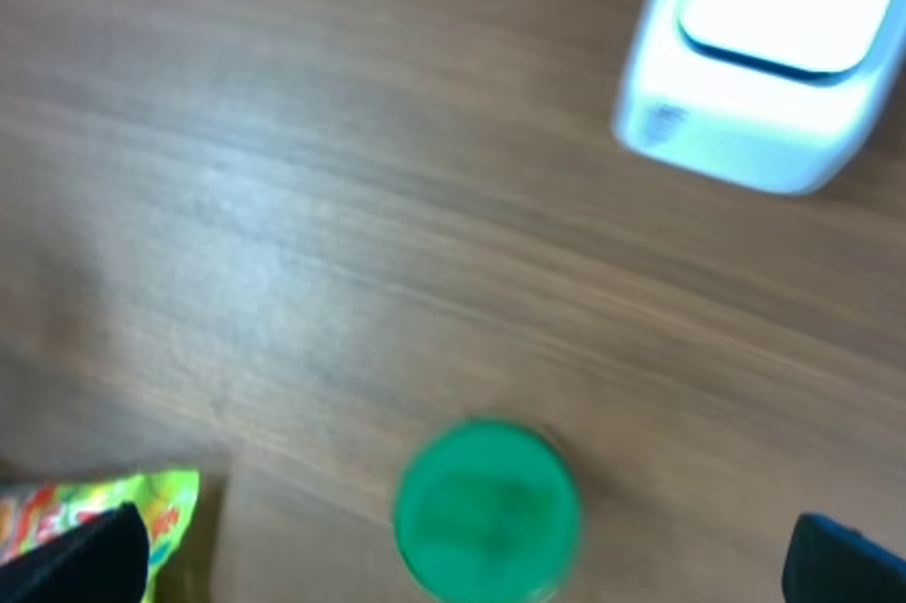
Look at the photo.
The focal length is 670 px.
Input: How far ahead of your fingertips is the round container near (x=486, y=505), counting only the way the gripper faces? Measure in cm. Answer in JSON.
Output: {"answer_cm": 11}
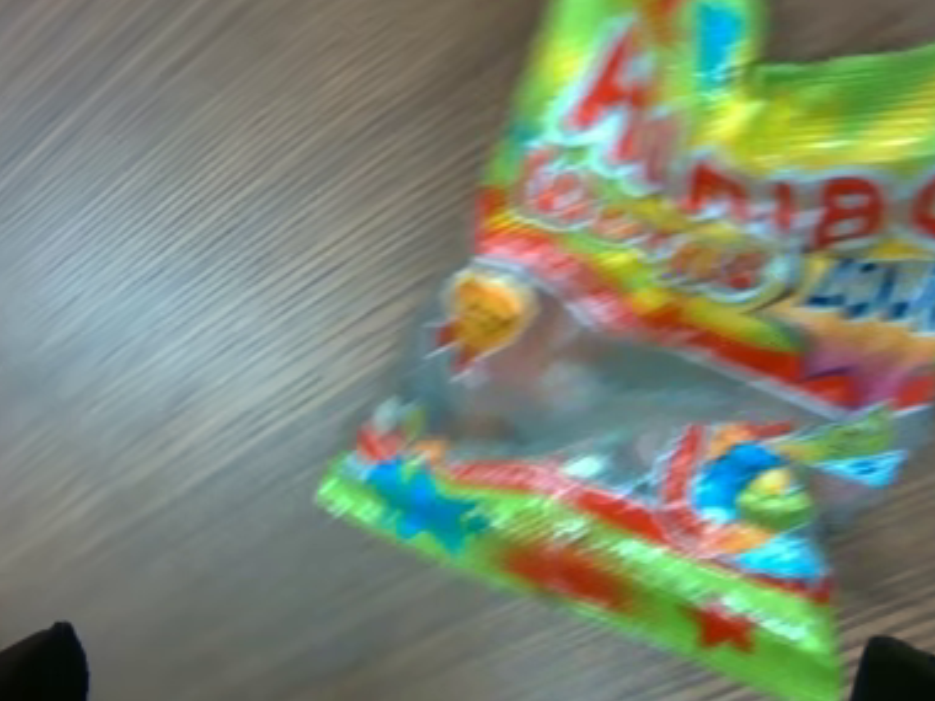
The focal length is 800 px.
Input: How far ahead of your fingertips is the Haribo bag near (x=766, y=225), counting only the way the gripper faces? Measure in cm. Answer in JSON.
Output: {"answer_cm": 12}
